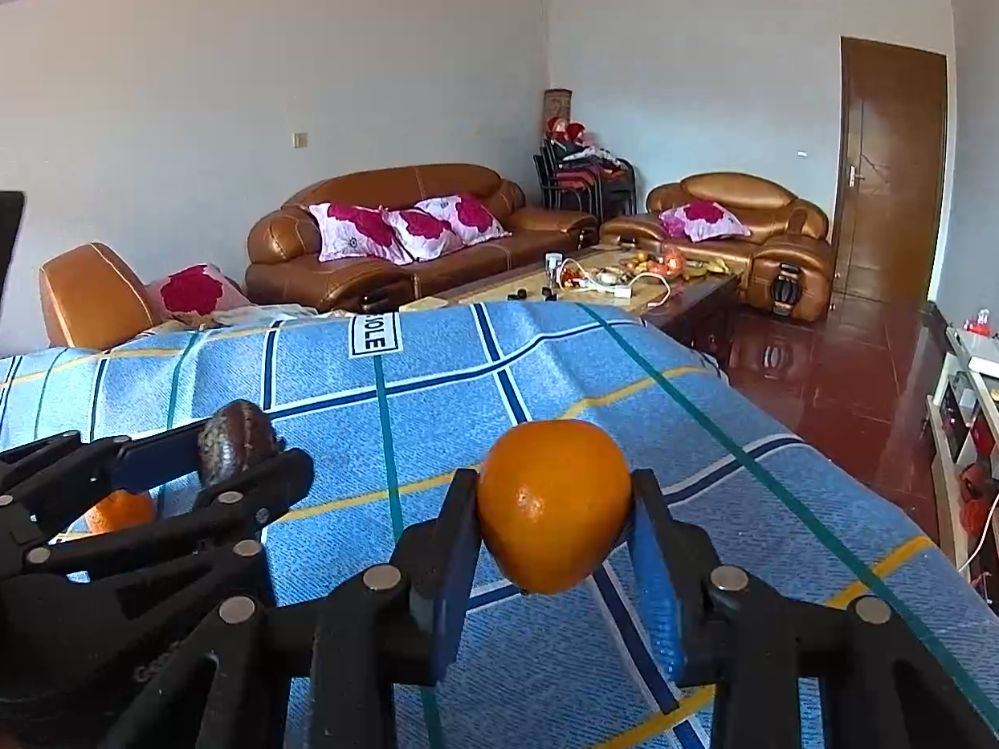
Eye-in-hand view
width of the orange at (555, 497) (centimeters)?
3.3 cm

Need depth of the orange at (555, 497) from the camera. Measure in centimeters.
9.6 cm, roughly.

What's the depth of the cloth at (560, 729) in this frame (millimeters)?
I'd estimate 129 mm.

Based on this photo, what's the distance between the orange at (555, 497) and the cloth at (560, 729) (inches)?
It comes to 3.9 in.

